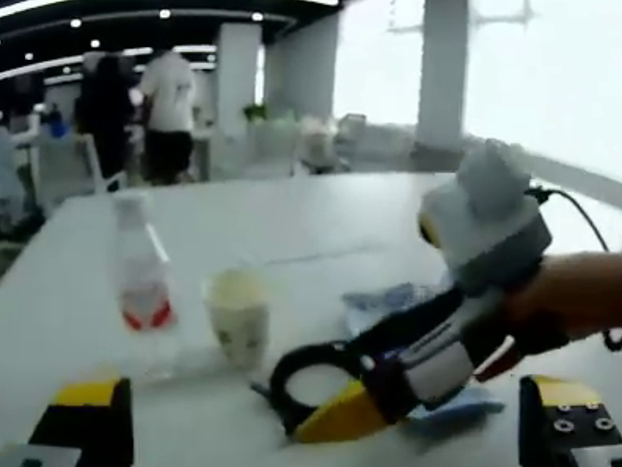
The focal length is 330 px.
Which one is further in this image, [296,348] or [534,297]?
[296,348]

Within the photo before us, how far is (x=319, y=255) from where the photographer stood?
563 mm

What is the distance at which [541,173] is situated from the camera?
1.98 meters

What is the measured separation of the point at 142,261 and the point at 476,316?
237 mm

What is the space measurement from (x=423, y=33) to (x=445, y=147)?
136.5 cm

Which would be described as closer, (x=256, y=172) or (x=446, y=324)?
(x=446, y=324)

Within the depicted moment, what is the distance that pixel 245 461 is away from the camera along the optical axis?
0.20 meters

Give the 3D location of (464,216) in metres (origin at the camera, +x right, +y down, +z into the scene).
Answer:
(0.084, -0.010, 0.170)

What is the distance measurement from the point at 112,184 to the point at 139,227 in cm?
213.6

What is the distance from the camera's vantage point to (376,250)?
591 millimetres

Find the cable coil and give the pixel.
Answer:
(297, 378)

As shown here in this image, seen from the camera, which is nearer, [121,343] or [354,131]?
[121,343]

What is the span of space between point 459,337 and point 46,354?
1.318 feet

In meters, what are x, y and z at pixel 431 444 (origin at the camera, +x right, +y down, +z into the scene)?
(0.097, 0.173, 0.221)

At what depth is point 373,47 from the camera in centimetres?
363.7

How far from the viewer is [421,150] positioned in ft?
8.61

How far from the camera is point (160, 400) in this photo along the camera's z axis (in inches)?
9.89

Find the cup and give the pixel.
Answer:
[239, 315]

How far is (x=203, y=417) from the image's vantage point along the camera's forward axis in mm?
241
